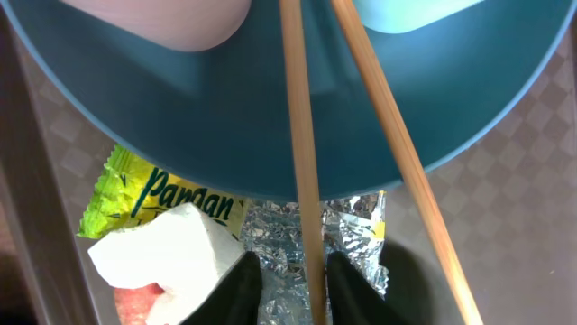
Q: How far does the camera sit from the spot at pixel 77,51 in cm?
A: 10.3
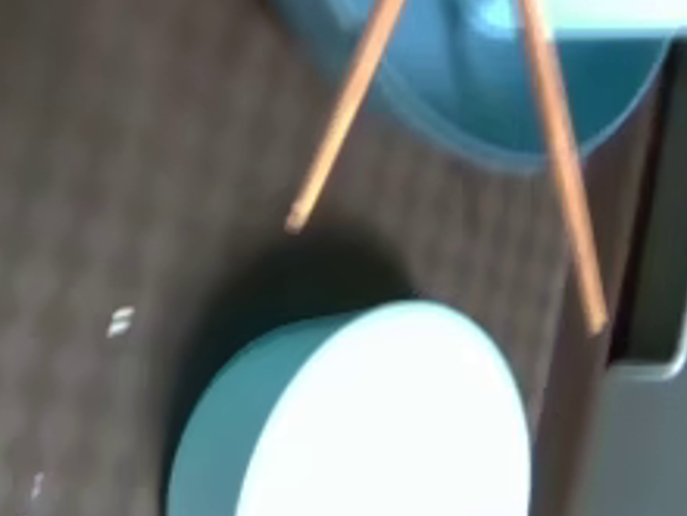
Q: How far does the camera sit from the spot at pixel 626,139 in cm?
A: 45.2
